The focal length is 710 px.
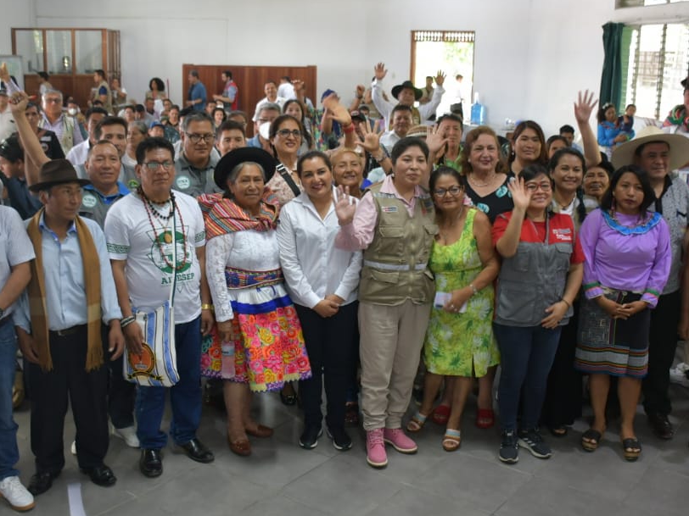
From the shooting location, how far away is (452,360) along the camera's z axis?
11.9 feet

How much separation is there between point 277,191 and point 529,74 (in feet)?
42.0

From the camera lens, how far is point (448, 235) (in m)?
3.49

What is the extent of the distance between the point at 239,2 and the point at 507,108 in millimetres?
6468

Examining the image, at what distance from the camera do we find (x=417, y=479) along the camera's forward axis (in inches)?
135

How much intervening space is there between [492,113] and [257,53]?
549 cm

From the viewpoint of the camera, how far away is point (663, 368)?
3881mm

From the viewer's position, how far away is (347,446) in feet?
12.1

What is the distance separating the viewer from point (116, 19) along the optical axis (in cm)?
1579

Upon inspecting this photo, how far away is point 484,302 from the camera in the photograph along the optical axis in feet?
11.7

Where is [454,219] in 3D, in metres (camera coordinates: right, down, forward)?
(0.54, -0.19, 3.50)

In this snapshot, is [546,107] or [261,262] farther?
[546,107]

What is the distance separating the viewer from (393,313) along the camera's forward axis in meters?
3.44

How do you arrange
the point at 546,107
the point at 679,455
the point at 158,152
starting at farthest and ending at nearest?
the point at 546,107 → the point at 679,455 → the point at 158,152

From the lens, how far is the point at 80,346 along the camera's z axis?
3098 millimetres

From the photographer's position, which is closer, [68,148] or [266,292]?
[266,292]

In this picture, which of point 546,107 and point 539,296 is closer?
point 539,296

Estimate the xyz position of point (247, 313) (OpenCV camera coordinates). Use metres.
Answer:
(-0.46, 0.26, 3.39)

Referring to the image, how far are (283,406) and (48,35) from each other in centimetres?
1358

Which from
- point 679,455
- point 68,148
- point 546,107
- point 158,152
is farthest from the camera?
point 546,107

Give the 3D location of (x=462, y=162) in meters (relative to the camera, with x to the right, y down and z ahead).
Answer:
(0.70, -0.57, 4.22)

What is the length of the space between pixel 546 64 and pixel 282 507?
510 inches

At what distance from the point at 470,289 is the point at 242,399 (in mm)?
1262
